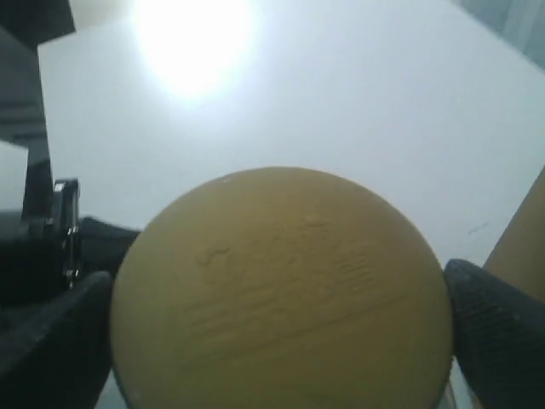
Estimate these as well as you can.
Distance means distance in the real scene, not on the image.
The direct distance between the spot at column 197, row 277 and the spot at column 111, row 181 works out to 59.2 centimetres.
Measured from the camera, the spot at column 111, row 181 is 63.4 centimetres away.
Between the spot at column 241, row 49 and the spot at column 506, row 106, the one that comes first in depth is the spot at column 506, row 106.
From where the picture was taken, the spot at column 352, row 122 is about 64.2 centimetres away.
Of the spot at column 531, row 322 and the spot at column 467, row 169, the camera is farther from the spot at column 467, row 169.
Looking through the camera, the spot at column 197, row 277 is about 8.8 centimetres away.
